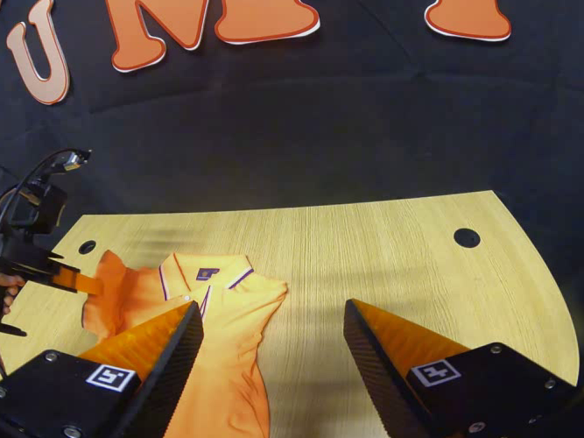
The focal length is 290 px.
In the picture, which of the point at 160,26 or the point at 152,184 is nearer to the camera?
the point at 160,26

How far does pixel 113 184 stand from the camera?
581mm

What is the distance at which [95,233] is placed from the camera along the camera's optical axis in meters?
0.59

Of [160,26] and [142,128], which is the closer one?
[160,26]

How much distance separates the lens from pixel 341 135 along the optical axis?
44.4cm

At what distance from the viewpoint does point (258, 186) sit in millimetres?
554

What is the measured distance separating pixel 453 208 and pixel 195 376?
56.9 centimetres

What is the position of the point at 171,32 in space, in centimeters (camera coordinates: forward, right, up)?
(30.4, -17.8, 31.6)

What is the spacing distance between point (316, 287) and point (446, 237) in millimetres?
260

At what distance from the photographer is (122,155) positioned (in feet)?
1.68

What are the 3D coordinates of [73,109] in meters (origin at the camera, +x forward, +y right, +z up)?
(0.417, -0.461, 0.251)

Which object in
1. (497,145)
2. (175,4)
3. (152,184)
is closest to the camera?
(175,4)

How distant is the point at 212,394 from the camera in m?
0.28

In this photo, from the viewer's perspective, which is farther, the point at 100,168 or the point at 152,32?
the point at 100,168

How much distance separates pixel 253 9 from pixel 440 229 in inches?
20.60

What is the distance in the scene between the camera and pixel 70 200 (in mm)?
644

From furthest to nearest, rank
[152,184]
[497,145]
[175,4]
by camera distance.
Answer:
[152,184] > [497,145] > [175,4]

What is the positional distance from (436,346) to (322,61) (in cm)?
40.1

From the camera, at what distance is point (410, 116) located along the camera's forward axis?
0.40 meters

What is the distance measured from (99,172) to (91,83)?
26.2 centimetres

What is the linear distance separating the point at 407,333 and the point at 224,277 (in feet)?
1.25

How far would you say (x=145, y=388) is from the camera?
0.225 feet

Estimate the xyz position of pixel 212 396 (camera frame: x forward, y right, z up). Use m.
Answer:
(0.282, -0.093, -0.264)
